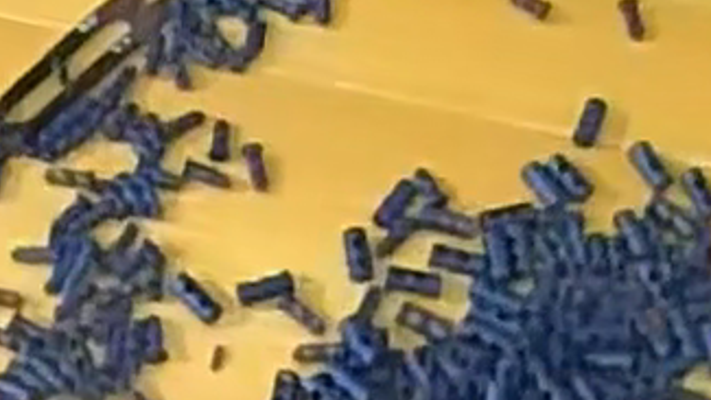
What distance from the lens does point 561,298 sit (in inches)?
19.88

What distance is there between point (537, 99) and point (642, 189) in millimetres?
50

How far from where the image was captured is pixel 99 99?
541 millimetres

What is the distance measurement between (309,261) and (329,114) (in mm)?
62

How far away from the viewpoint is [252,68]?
0.555m

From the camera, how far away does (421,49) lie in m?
0.569

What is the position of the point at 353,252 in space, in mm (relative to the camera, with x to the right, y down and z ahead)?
(-1, 17, 512)

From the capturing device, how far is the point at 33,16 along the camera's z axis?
555 mm

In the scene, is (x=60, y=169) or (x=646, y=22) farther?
(x=646, y=22)

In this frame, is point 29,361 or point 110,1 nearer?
point 29,361

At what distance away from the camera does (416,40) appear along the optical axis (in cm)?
57.1

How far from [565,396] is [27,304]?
0.555 ft

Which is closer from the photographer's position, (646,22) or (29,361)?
(29,361)

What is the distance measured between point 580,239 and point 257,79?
0.411ft

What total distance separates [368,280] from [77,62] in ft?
0.435

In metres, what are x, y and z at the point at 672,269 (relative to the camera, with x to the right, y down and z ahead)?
(0.102, 0.023, 0.518)

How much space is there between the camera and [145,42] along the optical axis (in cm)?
55.6

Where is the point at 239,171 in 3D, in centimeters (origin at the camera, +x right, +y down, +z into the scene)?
(-3.9, -1.0, 52.8)

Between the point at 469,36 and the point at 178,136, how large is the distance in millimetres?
114

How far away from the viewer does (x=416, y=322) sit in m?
0.497

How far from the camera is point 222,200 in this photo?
20.52 inches
